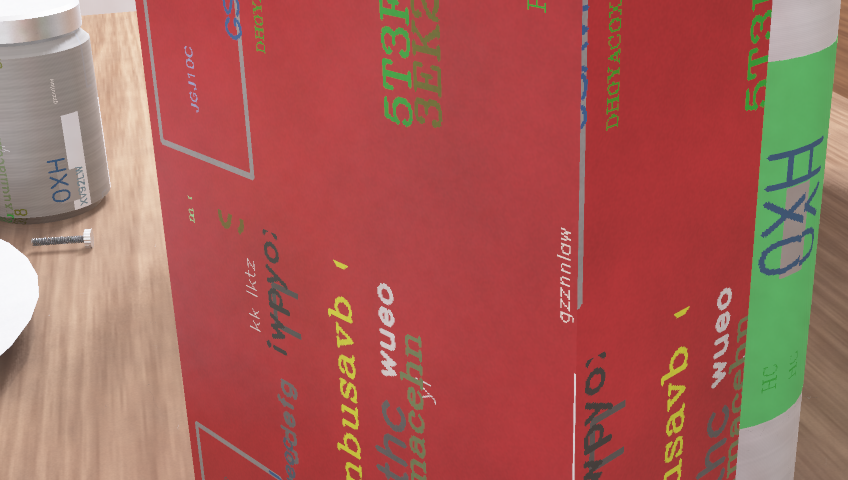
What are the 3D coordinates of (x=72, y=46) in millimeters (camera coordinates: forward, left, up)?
(616, 175, 97)

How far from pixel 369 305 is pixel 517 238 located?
57mm

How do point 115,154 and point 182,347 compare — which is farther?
point 115,154

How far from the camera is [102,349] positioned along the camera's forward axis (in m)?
0.507

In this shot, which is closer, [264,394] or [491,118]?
[491,118]

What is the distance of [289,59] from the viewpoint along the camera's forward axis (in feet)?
0.943

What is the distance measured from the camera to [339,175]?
0.286m

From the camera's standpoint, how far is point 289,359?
1.073 ft

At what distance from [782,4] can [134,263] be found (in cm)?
36.4

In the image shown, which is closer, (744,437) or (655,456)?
(655,456)

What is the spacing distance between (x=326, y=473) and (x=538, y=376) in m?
0.096

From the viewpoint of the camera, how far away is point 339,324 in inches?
11.98

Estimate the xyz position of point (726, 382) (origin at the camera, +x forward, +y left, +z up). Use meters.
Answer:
(0.289, -0.071, -0.033)

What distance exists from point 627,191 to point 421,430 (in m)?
0.084

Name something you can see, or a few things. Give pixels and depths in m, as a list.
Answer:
- bolt [67, 239]: 0.602 m

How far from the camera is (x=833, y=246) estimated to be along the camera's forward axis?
1.897ft

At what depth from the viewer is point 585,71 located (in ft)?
0.731

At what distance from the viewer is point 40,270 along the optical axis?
1.913 ft
